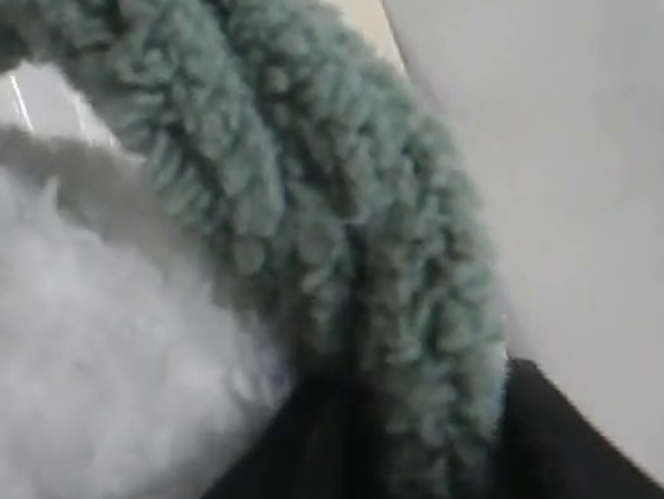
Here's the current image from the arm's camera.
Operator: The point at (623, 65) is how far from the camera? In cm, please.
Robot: 38.2 cm.
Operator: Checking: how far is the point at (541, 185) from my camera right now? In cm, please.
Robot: That's 43.3 cm.
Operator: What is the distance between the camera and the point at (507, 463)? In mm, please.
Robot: Close to 100 mm.
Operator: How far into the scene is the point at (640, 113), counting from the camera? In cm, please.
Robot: Its depth is about 38.6 cm.
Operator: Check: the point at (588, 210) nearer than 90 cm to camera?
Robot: Yes.
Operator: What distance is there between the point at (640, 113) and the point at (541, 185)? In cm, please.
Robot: I'd say 6.3 cm.
